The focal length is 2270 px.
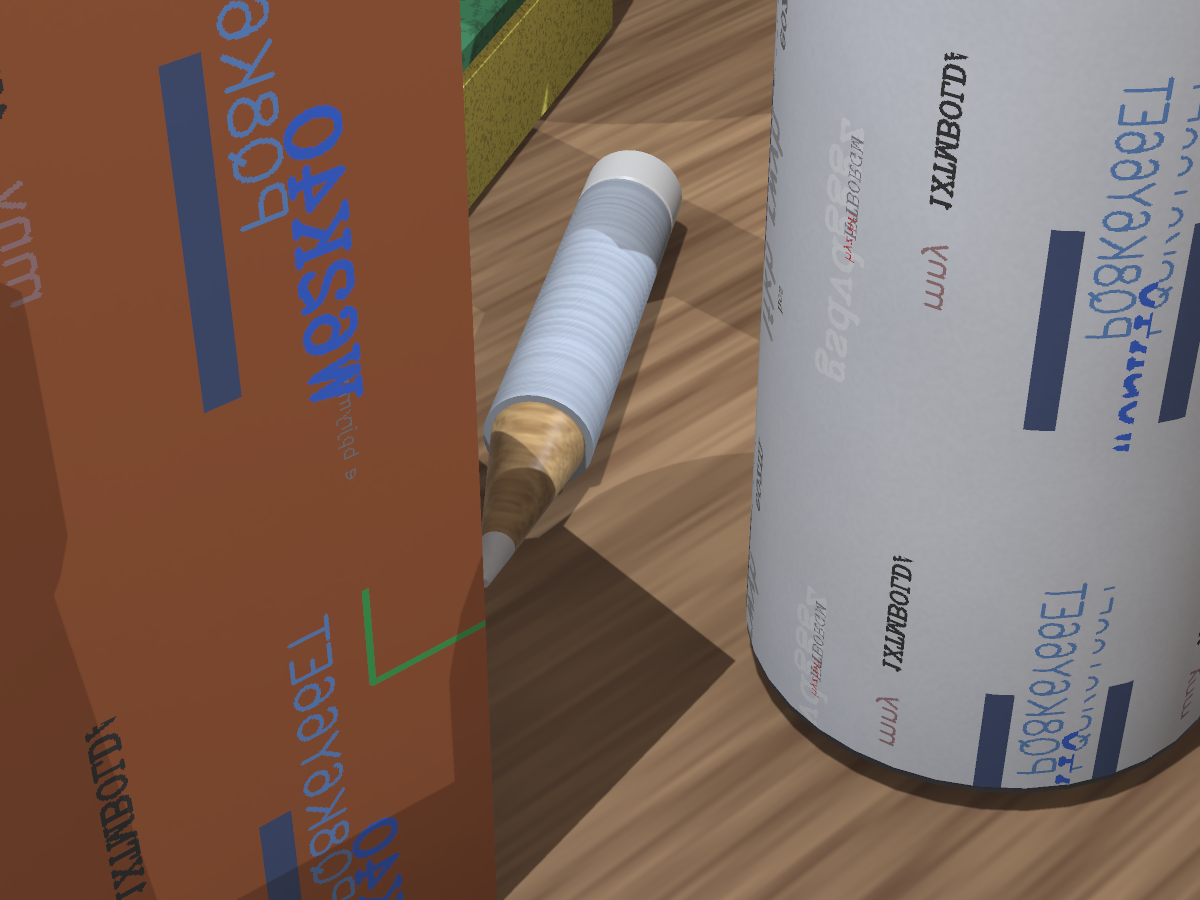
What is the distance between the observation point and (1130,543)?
0.885 ft

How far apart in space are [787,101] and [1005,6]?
3.8cm

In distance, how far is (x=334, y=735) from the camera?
24.7 centimetres

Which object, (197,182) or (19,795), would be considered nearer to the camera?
(197,182)

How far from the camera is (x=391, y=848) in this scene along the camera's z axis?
0.263 m

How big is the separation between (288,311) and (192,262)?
0.043 ft

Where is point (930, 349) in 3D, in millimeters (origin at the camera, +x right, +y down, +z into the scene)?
(37, -11, 256)

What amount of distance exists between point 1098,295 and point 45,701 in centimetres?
11.8

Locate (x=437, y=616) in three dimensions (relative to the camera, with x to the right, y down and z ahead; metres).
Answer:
(-0.018, 0.018, 0.249)

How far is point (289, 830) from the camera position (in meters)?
0.250

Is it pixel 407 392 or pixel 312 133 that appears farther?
pixel 407 392

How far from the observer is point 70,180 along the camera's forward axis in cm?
19.0

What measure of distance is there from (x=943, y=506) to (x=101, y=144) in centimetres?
11.8

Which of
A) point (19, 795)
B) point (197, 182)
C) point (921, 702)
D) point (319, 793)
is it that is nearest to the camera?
point (197, 182)

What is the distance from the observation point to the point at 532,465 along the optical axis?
333 millimetres

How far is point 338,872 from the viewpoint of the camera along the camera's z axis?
0.259m

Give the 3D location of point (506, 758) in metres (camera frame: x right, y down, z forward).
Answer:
(-0.013, 0.041, 0.304)

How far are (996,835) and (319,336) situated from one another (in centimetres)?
12.5

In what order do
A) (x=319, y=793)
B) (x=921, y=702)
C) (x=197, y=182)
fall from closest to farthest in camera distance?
1. (x=197, y=182)
2. (x=319, y=793)
3. (x=921, y=702)

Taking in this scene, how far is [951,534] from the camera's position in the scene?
0.885 ft

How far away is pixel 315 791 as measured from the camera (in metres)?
0.249

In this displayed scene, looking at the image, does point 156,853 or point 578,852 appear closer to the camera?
point 156,853

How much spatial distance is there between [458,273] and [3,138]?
0.054m
